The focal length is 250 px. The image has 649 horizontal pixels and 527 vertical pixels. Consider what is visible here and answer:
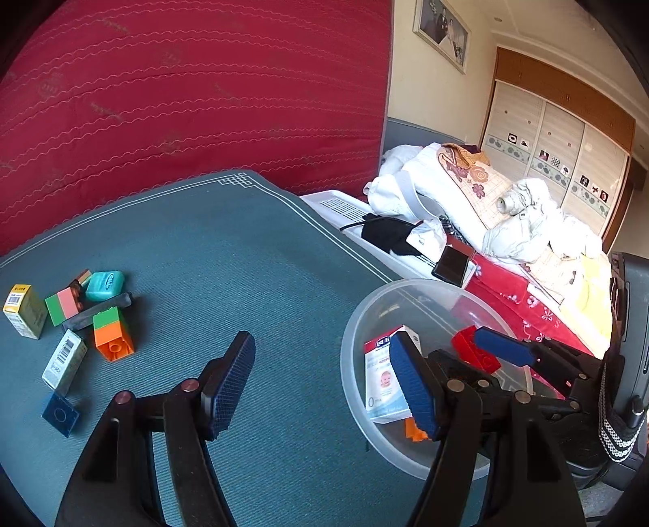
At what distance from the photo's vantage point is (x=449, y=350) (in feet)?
0.805

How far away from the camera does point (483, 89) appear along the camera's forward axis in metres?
2.153

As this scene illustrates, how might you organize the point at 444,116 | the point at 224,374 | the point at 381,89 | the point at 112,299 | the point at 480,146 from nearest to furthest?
the point at 224,374
the point at 112,299
the point at 381,89
the point at 444,116
the point at 480,146

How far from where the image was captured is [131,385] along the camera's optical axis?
15.9cm

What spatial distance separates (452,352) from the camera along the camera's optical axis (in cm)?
24.2

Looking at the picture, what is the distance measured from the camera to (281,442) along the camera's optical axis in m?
0.160

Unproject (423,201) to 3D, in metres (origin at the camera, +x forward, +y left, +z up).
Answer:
(0.963, -0.438, 0.297)

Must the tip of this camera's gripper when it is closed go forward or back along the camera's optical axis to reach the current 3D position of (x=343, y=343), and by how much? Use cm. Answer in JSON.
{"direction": "forward", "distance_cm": 7.3}

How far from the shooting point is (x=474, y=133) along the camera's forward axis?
2.558 meters

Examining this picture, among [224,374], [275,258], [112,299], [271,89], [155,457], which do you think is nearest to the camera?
[224,374]

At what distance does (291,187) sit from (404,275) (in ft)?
1.592

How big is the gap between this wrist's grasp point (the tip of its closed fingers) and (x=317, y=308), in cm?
14.1

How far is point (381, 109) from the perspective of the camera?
937 mm

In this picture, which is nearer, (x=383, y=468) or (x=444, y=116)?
(x=383, y=468)

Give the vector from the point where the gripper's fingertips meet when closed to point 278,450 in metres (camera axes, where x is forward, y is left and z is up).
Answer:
(0.023, 0.031, -0.102)

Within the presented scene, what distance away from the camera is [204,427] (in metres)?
0.060

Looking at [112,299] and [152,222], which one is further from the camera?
[152,222]

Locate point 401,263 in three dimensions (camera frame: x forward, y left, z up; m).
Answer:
(0.544, -0.184, 0.019)

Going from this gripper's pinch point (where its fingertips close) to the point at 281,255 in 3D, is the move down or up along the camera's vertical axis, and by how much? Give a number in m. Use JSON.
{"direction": "up", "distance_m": 0.057}

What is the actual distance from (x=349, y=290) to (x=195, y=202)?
0.321 meters

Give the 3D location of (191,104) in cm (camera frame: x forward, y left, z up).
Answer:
(44.1, 30.8, 40.1)

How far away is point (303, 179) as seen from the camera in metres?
0.821

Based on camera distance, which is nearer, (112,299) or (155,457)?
(155,457)

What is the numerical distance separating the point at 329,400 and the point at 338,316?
0.318ft

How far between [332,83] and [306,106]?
0.517 ft

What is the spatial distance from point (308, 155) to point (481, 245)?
85.1cm

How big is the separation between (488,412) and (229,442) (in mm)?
176
